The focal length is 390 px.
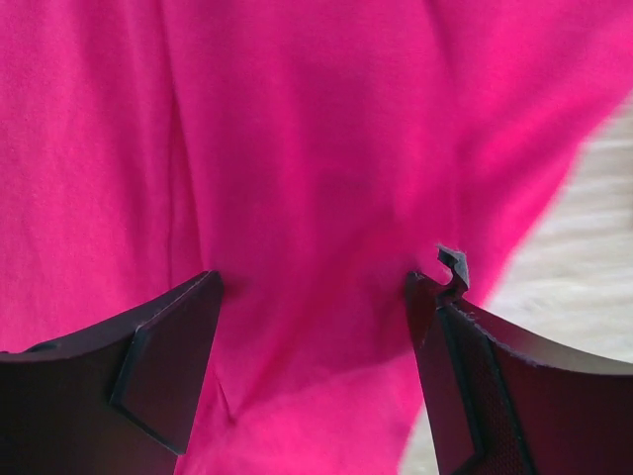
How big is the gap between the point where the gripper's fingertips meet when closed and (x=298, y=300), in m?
0.014

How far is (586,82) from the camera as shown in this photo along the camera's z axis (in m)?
0.148

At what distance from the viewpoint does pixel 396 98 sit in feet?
0.469

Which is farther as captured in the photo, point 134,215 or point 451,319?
point 134,215

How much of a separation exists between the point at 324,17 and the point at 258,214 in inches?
2.93

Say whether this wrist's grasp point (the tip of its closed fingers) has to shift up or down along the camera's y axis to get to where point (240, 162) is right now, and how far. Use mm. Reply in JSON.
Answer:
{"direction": "up", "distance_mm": 46}

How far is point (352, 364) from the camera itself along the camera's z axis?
0.166 metres

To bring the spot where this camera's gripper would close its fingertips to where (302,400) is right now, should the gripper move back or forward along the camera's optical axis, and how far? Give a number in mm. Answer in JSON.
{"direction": "forward", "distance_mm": 20}

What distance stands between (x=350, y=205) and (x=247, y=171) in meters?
0.041

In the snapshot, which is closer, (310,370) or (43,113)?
(43,113)

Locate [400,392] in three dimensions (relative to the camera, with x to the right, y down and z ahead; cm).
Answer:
(3.7, 7.0, 17.3)

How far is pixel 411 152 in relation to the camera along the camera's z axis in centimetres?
14.8

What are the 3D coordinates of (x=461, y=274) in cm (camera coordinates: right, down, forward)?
(4.8, 1.3, 12.9)

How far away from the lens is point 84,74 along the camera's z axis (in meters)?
0.136

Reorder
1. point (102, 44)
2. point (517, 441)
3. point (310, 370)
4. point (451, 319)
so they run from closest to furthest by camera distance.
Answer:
point (517, 441), point (451, 319), point (102, 44), point (310, 370)

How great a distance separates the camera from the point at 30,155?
14.0cm

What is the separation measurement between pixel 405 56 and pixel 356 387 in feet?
0.445

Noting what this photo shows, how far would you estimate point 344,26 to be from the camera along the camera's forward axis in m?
0.136

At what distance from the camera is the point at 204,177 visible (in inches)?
5.71

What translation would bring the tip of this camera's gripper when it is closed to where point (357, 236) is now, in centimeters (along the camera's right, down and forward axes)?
(1.9, -1.8, 0.6)

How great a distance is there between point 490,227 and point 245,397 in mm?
125

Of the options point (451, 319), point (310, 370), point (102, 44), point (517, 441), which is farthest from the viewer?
point (310, 370)

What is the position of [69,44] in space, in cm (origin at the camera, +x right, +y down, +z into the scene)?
(-8.6, -6.7, 13.3)

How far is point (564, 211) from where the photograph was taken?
0.167m

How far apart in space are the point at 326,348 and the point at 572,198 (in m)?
0.124

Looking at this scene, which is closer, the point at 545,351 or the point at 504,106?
the point at 545,351

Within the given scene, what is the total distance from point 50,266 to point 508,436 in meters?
0.163
